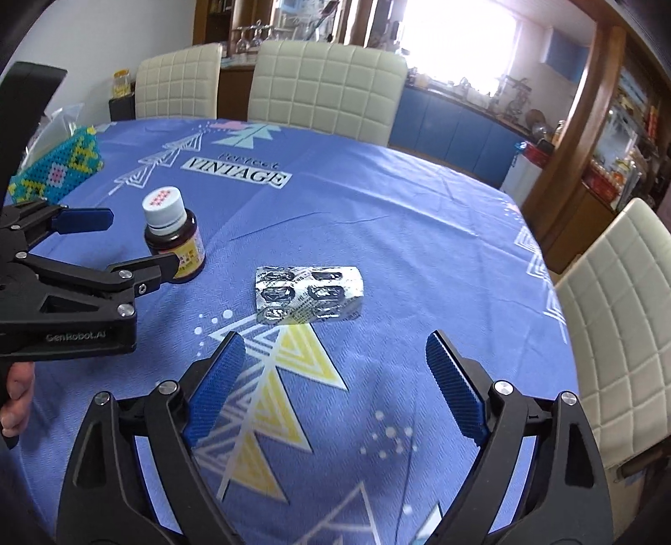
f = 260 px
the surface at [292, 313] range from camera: 17 centimetres
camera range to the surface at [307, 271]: 18 centimetres
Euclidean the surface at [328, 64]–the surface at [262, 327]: 62 centimetres
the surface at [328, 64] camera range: 48 centimetres
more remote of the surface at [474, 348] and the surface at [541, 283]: the surface at [541, 283]
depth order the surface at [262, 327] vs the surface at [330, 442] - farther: the surface at [262, 327]
